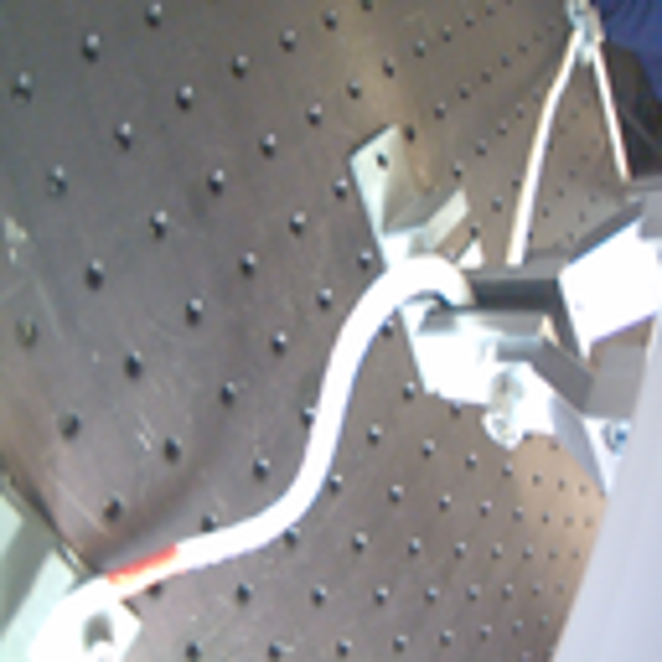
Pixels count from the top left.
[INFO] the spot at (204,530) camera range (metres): 0.18
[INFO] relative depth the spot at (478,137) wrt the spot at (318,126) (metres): 0.07
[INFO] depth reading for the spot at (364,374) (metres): 0.22
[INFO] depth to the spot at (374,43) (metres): 0.23
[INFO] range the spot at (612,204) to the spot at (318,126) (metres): 0.29
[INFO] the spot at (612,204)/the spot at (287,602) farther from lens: spot at (612,204)
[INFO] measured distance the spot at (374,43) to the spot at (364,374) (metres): 0.11
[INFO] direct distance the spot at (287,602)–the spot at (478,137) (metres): 0.20
